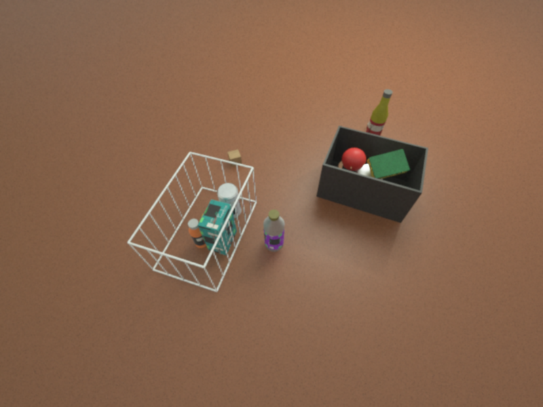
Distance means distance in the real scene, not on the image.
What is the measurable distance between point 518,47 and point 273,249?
6.184 feet

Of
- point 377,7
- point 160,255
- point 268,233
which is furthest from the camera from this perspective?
point 377,7

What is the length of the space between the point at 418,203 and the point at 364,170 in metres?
0.242

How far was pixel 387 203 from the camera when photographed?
915mm

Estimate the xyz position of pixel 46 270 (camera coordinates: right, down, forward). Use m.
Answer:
(-0.700, 0.208, 0.881)

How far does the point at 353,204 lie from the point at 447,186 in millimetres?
378

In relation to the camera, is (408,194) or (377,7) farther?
(377,7)

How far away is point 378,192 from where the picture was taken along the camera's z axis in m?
0.890

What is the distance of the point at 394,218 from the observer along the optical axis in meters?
0.957

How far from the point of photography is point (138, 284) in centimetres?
85.2

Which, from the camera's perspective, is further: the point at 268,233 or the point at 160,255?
the point at 160,255

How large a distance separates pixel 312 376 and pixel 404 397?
0.223m

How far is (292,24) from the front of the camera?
5.958 feet

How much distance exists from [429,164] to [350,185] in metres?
0.426

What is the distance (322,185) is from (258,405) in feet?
2.141

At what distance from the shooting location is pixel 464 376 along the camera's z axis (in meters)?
0.706

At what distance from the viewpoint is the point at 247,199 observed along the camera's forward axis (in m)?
1.021

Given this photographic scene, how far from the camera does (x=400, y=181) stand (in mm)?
1063

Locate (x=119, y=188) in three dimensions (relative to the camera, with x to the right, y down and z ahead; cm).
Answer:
(-57.2, -5.7, 106.5)

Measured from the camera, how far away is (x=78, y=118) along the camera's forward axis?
1.304m

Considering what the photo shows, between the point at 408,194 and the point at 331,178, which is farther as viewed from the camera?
the point at 331,178

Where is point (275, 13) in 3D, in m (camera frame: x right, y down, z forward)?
(0.030, -1.287, 1.917)

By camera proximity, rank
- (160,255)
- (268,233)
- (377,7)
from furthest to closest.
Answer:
(377,7), (160,255), (268,233)
